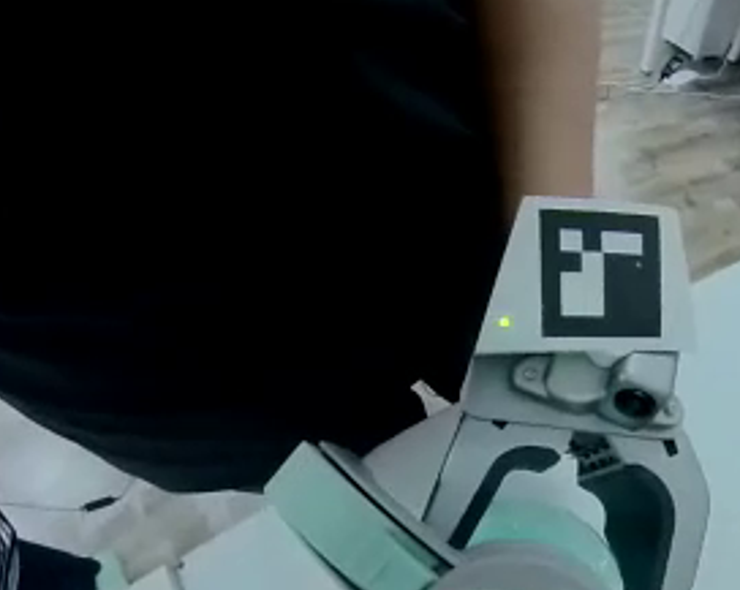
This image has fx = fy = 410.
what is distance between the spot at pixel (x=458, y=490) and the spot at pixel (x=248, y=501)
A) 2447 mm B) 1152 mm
B
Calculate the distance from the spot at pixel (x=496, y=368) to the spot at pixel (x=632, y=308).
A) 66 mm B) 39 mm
A
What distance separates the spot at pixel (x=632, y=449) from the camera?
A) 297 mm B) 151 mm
B
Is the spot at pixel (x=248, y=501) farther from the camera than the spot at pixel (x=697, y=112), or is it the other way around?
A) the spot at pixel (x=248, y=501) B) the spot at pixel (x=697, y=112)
B
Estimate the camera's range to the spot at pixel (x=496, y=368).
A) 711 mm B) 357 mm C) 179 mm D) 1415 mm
C
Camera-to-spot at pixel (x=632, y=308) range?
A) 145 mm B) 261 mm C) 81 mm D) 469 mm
A
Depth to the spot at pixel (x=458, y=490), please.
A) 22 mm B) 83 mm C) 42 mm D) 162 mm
D
